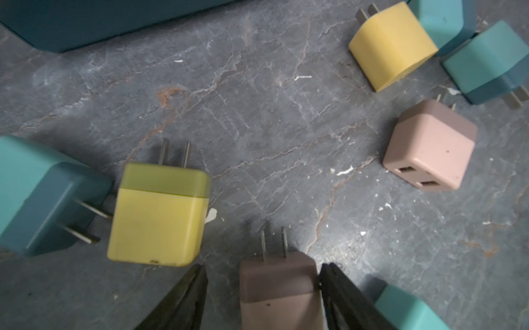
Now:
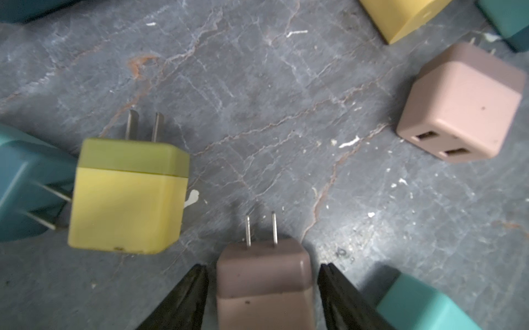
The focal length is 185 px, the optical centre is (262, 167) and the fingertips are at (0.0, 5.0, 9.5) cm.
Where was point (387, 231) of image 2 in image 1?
[376, 247]
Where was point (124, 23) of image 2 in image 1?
[154, 58]
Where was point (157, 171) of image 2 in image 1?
[188, 193]
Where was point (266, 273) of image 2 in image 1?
[280, 281]
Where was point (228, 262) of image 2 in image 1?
[249, 271]
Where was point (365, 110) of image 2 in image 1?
[357, 144]
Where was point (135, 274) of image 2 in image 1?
[156, 286]
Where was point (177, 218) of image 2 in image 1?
[200, 234]
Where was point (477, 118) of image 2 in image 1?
[443, 158]
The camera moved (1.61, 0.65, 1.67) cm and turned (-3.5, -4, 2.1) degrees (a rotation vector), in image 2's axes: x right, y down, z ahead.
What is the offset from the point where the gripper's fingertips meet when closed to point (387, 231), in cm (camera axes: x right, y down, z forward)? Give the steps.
Same point in image 1: (376, 247)
Lens distortion: small
Corrected for the turn = (376, 247) rotated by (3.5, 4, -2.1) degrees = (394, 233)
Shift in x = 394 - 387 = 7 px, too small to triangulate
Depth ≈ 10.8 cm
Right of the camera ≈ 7.3 cm
Down from the camera ≈ 3.5 cm
From the fingertips = (right, down, depth) - fingertips = (7.3, 3.5, 10.8) - (0.0, 5.0, 9.5) = (7.3, -1.5, 1.3) cm
Between the fingers? no
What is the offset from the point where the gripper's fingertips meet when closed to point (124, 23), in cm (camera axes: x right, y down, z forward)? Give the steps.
Same point in image 1: (154, 58)
Lens distortion: small
Corrected for the turn = (154, 58) rotated by (3.5, 4, -2.1) degrees = (163, 51)
Shift in x = 163 - 124 = 39 px
Pixels from centre = 163 - 262 = -99 px
Depth = (focal length × move right - pixels from centre × move ahead) / shift = (185 × 1.61 - (-99) × 1.67) / 39 = (297.85 - (-165.33)) / 39 = 463.18 / 39 = 11.9 cm
Right of the camera ≈ -8.9 cm
Down from the camera ≈ -8.7 cm
From the fingertips = (right, down, depth) - fingertips = (-8.9, -8.7, 11.9) - (0.0, 5.0, 9.5) = (-8.9, -13.7, 2.4) cm
Between the fingers? no
